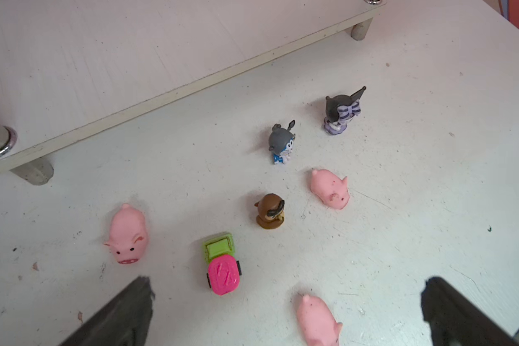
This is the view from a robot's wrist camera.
> left/right + up/down from the tool axis to the pig at [319, 326]
Tell me briefly.
Move 2.9 cm right and 15.7 cm down.
> State the lateral offset of the pink-green car at [223, 269] with respect to the gripper tips. Tell me briefly.
Roughly 5.5 cm left for the pink-green car at [223, 269].
> In a straight line, how far is the grey figurine at [281, 143] from the fingertips? Tell me briefly.
21.6 cm, roughly.
> Measure how far the brown figurine at [270, 210] is from the gripper's fingertips. Tell me briefly.
About 17.1 cm straight-line.
> Quick one: is the dark horned figurine at [341, 109] leftward of the tool tip? (Y/N)
N
> How far forward, along the gripper's axis, is the dark horned figurine at [341, 109] from the tips of the jaws? Tell me briefly.
I'd say 23.5 cm.
